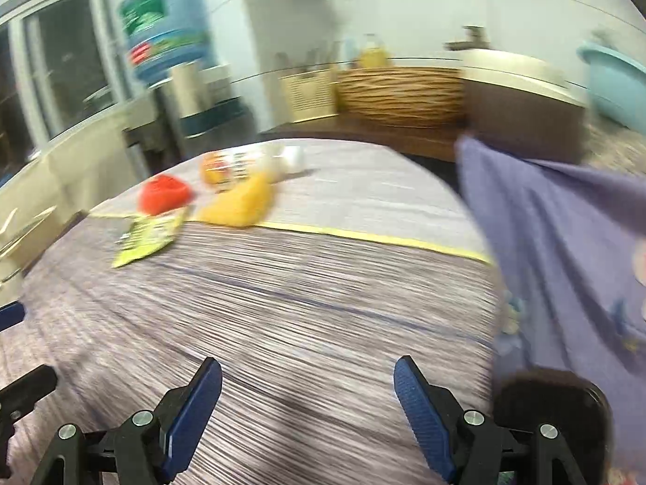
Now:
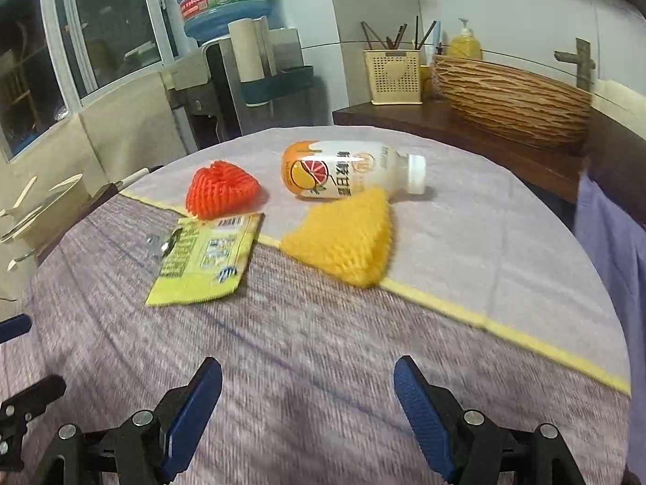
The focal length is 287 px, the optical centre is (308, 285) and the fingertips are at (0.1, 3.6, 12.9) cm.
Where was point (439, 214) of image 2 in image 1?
[312, 182]
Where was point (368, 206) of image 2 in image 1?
[252, 182]
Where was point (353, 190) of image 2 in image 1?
[247, 177]
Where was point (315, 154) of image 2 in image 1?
[220, 158]
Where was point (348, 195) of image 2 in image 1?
[243, 181]
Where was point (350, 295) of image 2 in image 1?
[238, 233]
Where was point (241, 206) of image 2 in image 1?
[178, 203]
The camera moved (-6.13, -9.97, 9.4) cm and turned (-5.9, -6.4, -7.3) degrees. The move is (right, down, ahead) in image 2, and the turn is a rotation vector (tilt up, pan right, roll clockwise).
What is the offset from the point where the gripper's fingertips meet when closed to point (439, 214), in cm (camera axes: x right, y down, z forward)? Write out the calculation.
Match in image 1: (312, 182)
Lens distortion: too large to triangulate
Estimated depth ≈ 25.0 cm
Right of the camera ≈ 12.6 cm
Down from the camera ≈ -6.8 cm
Offset = (right, down, depth) - fingertips = (12.6, -6.8, 25.0) - (0.1, 3.6, 12.9) = (12.5, -10.4, 12.1) cm
Would the fingertips close on that exact spot? no
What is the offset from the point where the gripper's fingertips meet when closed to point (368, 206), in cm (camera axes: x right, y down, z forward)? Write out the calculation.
Match in image 1: (252, 182)
Lens distortion: too large to triangulate
Estimated depth ≈ 22.7 cm
Right of the camera ≈ 4.9 cm
Down from the camera ≈ -6.5 cm
Offset = (right, down, depth) - fingertips = (4.9, -6.5, 22.7) - (0.1, 3.6, 12.9) = (4.8, -10.1, 9.8) cm
Would the fingertips close on that exact spot? no
